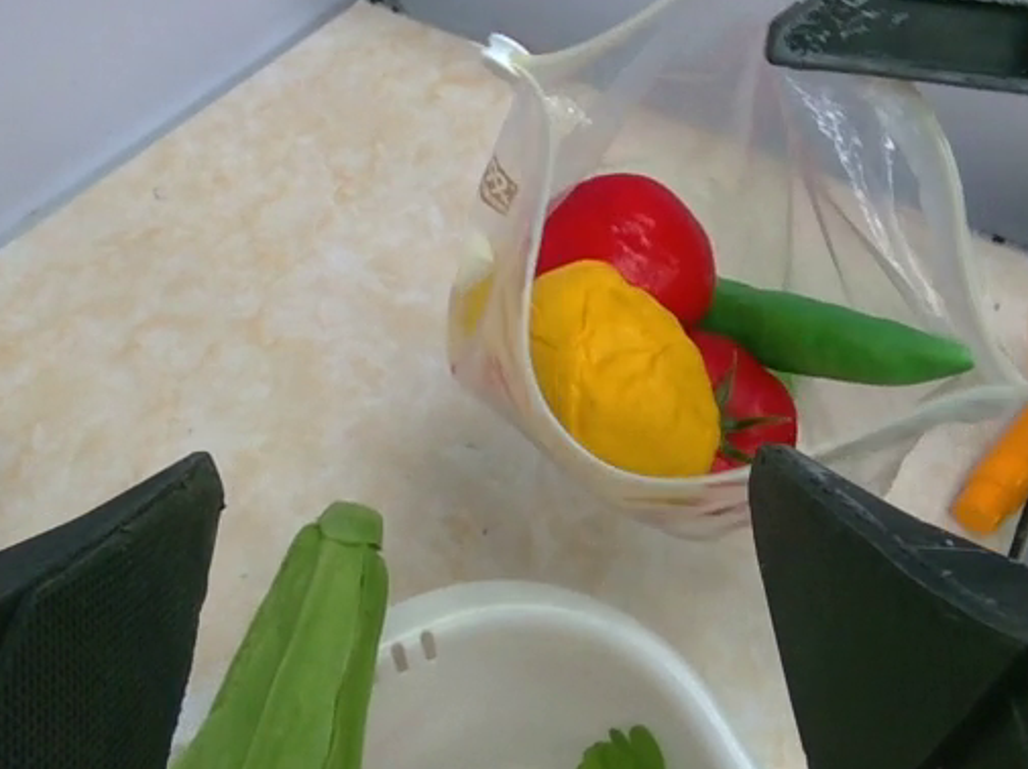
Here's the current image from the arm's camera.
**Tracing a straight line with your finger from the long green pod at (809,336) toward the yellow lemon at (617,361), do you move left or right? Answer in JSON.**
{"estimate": "left"}

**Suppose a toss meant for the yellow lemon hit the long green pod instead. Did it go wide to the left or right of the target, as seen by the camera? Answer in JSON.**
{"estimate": "right"}

